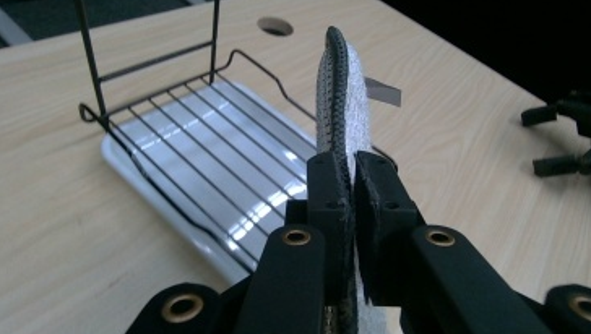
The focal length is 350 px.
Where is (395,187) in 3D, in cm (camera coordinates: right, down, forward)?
(2.5, 0.5, 8.6)

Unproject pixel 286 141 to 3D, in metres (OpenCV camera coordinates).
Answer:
(-0.008, -0.023, 0.326)

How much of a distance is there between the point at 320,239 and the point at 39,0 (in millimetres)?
1924

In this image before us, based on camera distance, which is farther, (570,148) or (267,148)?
(570,148)

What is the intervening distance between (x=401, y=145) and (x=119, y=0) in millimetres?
1738

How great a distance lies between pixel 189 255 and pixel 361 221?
189 mm

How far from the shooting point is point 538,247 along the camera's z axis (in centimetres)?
33.1

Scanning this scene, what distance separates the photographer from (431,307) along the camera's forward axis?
0.06 m

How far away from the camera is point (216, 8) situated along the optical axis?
282mm

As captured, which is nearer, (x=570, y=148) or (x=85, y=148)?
(x=85, y=148)

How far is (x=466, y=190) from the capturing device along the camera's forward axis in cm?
35.8

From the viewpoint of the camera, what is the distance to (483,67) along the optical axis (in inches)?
21.61

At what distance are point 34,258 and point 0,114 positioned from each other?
136mm

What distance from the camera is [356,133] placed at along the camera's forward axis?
130mm

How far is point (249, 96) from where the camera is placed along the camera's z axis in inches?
13.27

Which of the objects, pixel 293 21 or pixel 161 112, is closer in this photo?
pixel 161 112

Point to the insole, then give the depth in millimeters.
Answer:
(343, 98), 130 millimeters

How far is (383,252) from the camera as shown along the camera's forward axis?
7.9 cm
